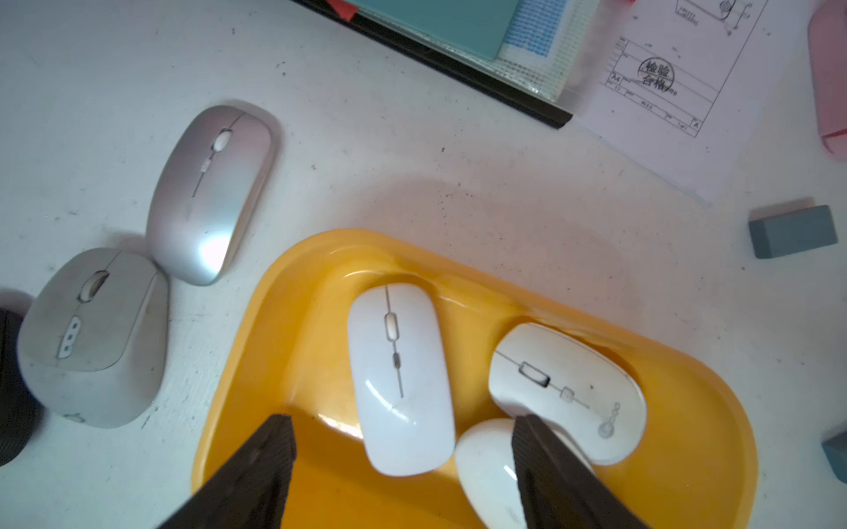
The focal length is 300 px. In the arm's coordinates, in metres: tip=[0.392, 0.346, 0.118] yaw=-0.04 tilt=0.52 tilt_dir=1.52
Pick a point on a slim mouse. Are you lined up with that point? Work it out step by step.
Slim mouse: at (398, 380)
Where the gripper would land: (409, 363)
Error right in the image ~ -0.007 m
Error up in the image ~ -0.009 m
Image right, in the arm's axes = (cos(yaw), sin(yaw)) = (cos(-0.04), sin(-0.04)) = (0.999, -0.040)
Image up, in the arm's axes = (-sin(yaw), cos(yaw)) = (0.040, 0.999)
Move = error right * image right + error up * image up = -0.007 * (0.999, -0.040) + (-0.009) * (0.040, 0.999) = (-0.007, -0.009) m
Target = tip + move = (0.392, 0.346) + (-0.007, -0.009) = (0.385, 0.337) m
Length of the move = sqrt((-0.007)**2 + (-0.009)**2) = 0.011 m
Lined up (within 0.02 m)? 0.011 < 0.02, so yes
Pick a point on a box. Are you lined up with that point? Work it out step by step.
Box: at (283, 320)
Where the gripper would land: (409, 363)
Error right in the image ~ -0.075 m
Error up in the image ~ 0.023 m
Image right, in the arm's axes = (cos(yaw), sin(yaw)) = (cos(-0.04), sin(-0.04)) = (0.999, -0.040)
Image up, in the arm's axes = (-sin(yaw), cos(yaw)) = (0.040, 0.999)
Move = error right * image right + error up * image up = -0.075 * (0.999, -0.040) + 0.023 * (0.040, 0.999) = (-0.074, 0.026) m
Target = tip + move = (0.392, 0.346) + (-0.074, 0.026) = (0.318, 0.372) m
Length of the move = sqrt((-0.074)**2 + 0.026**2) = 0.078 m
Lined up (within 0.02 m)? 0.078 >= 0.02, so no
